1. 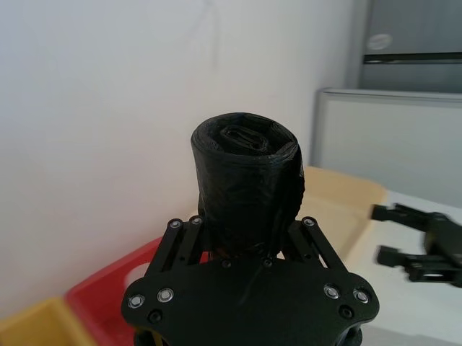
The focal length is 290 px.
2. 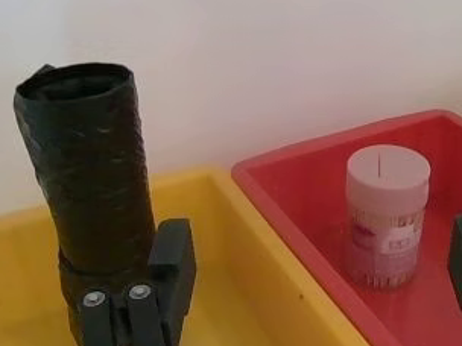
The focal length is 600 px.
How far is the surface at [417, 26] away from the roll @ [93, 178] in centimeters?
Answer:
30.7
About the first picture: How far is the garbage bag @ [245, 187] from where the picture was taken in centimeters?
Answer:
12.0
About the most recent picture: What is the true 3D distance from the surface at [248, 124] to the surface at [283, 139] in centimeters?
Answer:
3.4
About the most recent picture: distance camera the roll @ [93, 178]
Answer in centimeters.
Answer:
26.7
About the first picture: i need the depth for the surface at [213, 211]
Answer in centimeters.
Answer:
13.7
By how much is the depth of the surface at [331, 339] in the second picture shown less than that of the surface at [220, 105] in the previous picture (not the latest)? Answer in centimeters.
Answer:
26.9
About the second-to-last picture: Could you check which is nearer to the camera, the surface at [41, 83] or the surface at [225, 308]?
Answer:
surface at [225, 308]
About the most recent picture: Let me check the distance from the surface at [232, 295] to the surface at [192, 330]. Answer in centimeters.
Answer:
3.8
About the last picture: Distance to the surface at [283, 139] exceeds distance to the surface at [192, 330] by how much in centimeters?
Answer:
8.3
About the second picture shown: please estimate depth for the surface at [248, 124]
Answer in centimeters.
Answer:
43.2
